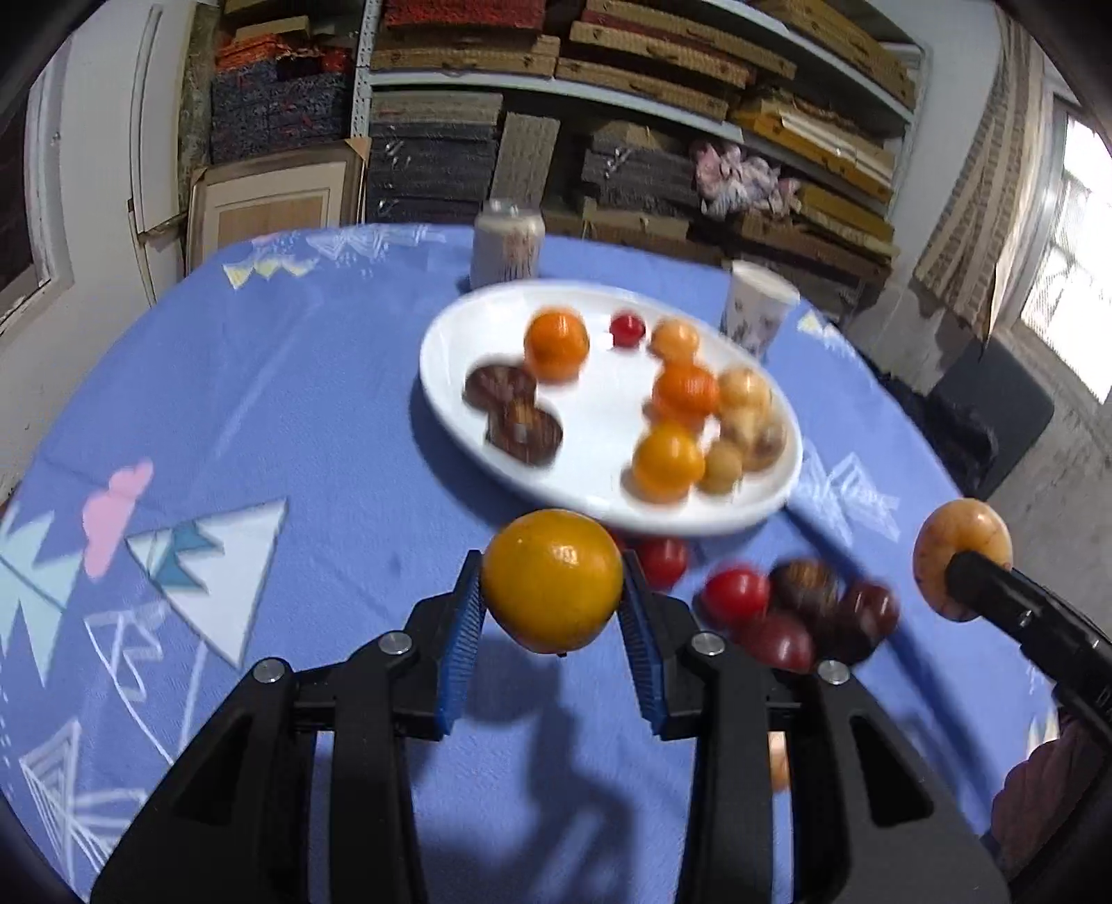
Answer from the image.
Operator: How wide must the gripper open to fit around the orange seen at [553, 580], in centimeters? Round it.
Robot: I'd say 4 cm.
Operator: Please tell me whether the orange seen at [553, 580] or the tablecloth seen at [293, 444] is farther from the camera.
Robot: I think the tablecloth.
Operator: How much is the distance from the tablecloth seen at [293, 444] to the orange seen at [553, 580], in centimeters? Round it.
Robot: My estimate is 20 cm.
